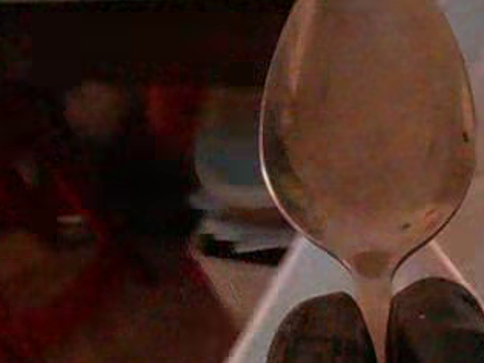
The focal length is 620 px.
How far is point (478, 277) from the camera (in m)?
0.16
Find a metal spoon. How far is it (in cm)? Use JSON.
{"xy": [367, 145], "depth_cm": 12.2}
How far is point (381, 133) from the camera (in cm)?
12.2
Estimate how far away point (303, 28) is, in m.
0.12
